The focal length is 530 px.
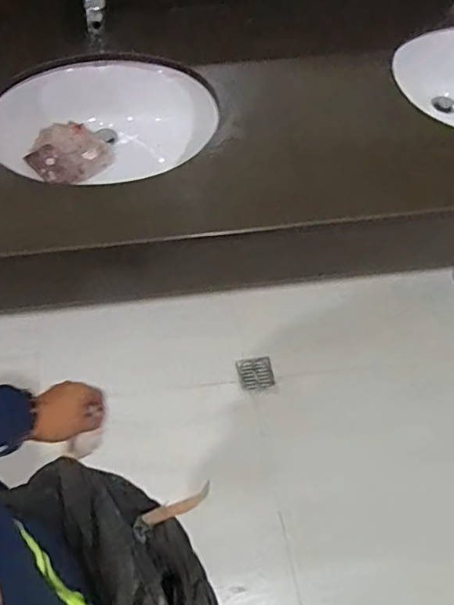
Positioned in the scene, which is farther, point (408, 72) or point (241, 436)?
point (241, 436)

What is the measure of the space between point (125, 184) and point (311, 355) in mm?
950

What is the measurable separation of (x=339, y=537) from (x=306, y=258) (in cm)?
84.1

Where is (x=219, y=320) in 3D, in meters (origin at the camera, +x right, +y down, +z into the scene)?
(-0.037, 0.045, 1.673)

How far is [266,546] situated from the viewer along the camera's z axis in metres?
1.478

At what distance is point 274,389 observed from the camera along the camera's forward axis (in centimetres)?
161.4

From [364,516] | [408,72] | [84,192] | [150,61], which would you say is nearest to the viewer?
[84,192]

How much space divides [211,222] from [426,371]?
1049mm

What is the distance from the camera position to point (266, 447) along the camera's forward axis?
1.563m

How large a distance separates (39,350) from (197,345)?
48.0 centimetres

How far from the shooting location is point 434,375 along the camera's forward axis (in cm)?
167.2

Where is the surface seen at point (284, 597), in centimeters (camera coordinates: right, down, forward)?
(11.6, 69.4, 142.3)

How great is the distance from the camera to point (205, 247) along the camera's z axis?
2.866 ft

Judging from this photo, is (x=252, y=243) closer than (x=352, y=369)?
Yes

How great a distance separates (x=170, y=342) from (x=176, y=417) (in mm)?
217

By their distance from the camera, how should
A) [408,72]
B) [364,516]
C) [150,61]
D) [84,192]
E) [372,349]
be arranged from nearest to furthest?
[84,192] → [150,61] → [408,72] → [364,516] → [372,349]

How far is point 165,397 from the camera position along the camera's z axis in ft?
5.155

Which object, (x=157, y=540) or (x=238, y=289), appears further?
(x=238, y=289)

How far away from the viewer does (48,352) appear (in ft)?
5.147

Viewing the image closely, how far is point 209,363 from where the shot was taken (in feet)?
5.312

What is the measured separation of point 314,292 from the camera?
1.742m

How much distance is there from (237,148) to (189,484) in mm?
950

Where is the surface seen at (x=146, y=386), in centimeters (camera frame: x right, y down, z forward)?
(-24.7, 23.9, 157.6)
